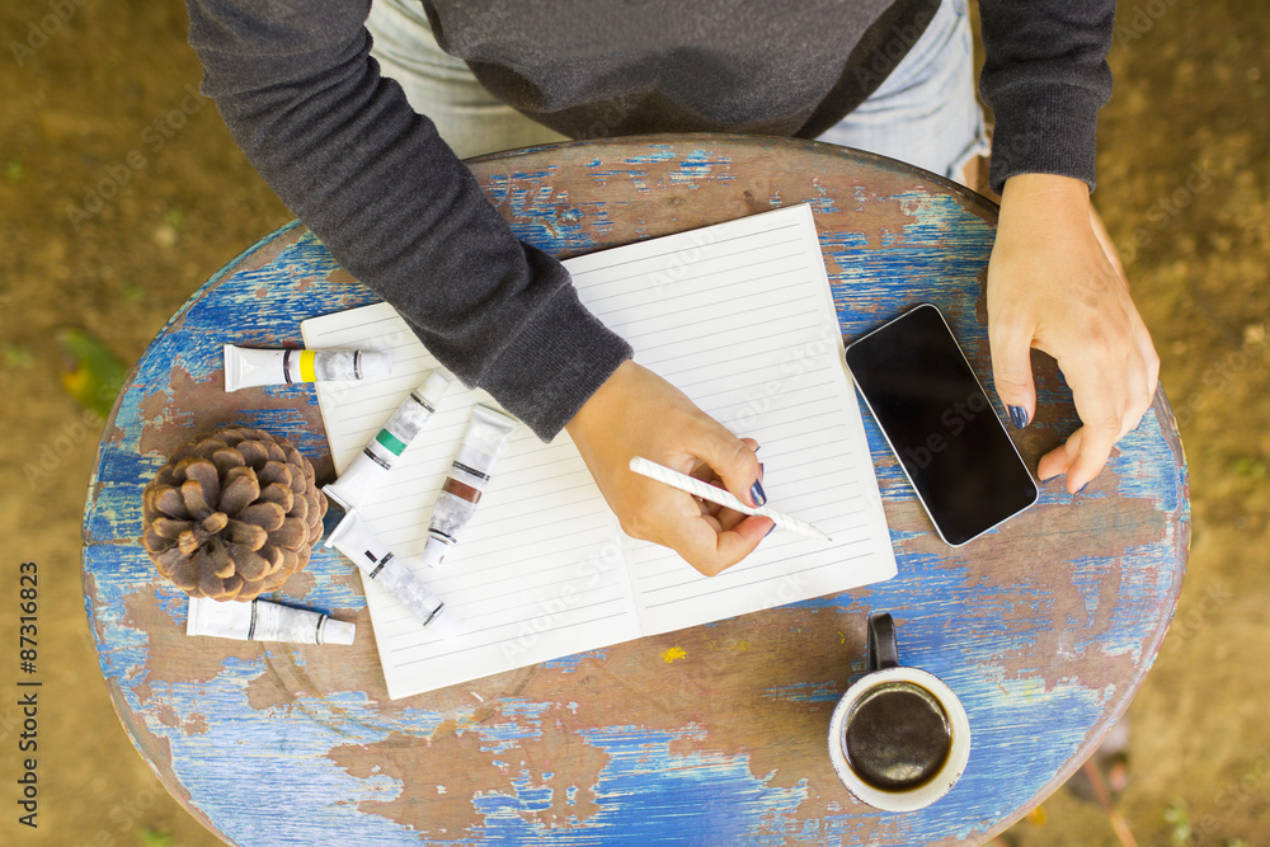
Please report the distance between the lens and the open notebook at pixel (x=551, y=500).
522 mm
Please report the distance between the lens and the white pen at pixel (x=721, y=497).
469 mm
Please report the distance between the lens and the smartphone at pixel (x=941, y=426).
522 mm
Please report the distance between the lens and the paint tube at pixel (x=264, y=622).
510 mm
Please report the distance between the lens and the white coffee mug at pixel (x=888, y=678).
483 mm
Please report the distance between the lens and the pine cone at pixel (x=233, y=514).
477 mm
